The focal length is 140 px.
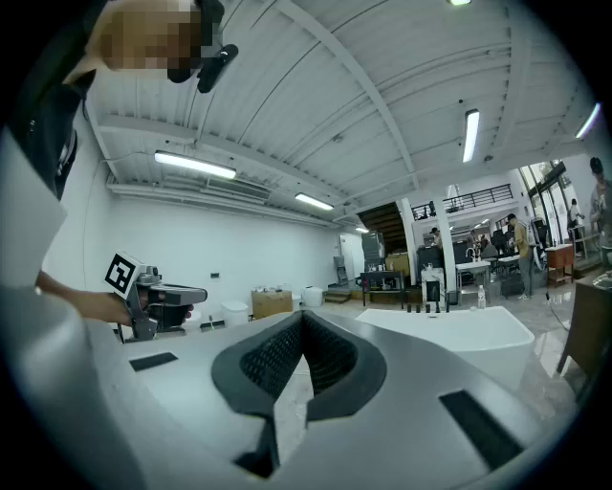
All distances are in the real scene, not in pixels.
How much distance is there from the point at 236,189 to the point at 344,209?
327.9 centimetres

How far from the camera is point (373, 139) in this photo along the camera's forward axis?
1816 mm

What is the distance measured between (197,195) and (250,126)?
5.561 ft

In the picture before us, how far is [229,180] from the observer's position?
2.409m

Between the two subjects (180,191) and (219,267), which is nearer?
(180,191)

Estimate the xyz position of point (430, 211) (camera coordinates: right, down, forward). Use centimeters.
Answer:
(714.9, -179.0, 661.5)

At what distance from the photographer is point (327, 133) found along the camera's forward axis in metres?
1.750

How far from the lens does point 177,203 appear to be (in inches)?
92.40

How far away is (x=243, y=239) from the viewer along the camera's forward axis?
11.024 feet

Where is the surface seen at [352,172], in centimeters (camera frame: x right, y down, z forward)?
(96.4, -142.5, 271.1)

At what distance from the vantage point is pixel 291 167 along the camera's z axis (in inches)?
94.78

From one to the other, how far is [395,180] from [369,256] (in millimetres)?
2291

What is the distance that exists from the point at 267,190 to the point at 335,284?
3998 mm

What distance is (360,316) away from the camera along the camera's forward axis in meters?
1.474

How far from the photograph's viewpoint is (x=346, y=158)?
228.0 cm

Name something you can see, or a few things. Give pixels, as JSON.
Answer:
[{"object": "bathtub", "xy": [460, 335]}]

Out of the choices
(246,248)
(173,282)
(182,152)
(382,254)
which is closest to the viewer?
(182,152)

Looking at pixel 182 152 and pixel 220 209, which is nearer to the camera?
pixel 182 152
